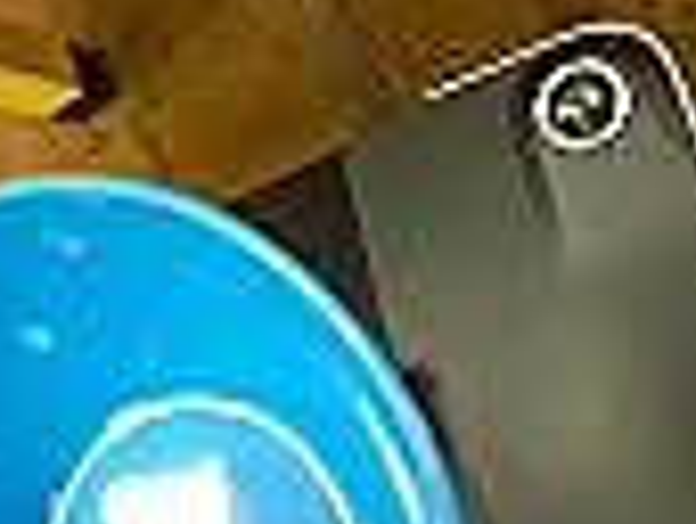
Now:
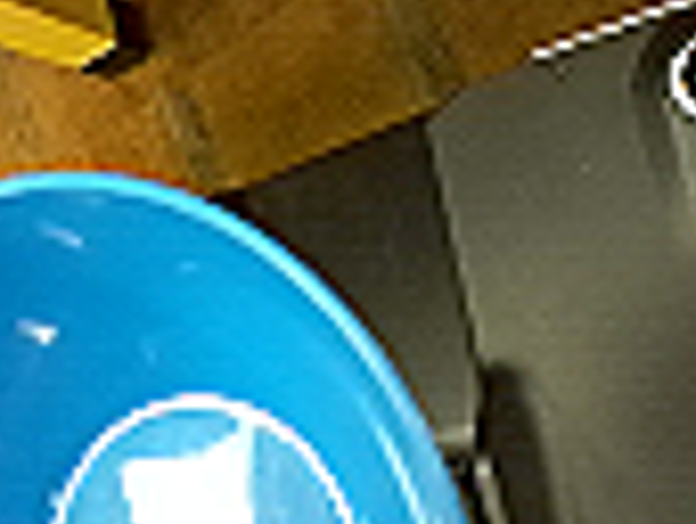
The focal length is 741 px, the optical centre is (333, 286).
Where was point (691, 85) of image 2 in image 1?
[552, 119]
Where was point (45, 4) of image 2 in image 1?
[12, 61]
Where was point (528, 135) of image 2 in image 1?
[424, 167]
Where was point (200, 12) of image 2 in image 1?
[158, 59]
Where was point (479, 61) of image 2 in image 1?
[407, 93]
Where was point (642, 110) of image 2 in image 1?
[516, 142]
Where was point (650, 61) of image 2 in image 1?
[519, 99]
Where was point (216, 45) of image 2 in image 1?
[173, 87]
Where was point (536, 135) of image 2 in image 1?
[431, 166]
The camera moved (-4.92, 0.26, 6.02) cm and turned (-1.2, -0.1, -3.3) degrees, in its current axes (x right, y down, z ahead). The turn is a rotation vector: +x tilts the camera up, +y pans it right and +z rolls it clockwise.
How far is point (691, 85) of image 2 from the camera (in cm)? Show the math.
In image 1: (552, 119)
Lens distortion: small
Corrected for the turn = (552, 119) rotated by (1.2, 0.1, 3.3) degrees = (564, 116)
Shift in x = 564 − 691 = -127 px
Pixels from centre = 564 − 333 = 231 px
Depth = (focal length × move right − pixels from centre × move ahead) ÷ shift = (741 × (-4.92) − 231 × 6.02) ÷ (-127) = (-3645.72 − 1390.62) ÷ (-127) = -5036.34 ÷ (-127) = 39.7 cm
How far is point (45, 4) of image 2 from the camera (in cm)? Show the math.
In image 1: (12, 61)
Lens distortion: small
Corrected for the turn = (12, 61) rotated by (1.2, 0.1, 3.3) degrees = (25, 26)
Shift in y = 26 − 4 = 22 px
Pixels from centre = 26 − 286 = -260 px
Depth = (focal length × move down − pixels from centre × move ahead) ÷ shift = (741 × 0.26 − (-260) × 6.02) ÷ 22 = (192.66 − (-1565.2)) ÷ 22 = 1757.86 ÷ 22 = 79.9 cm
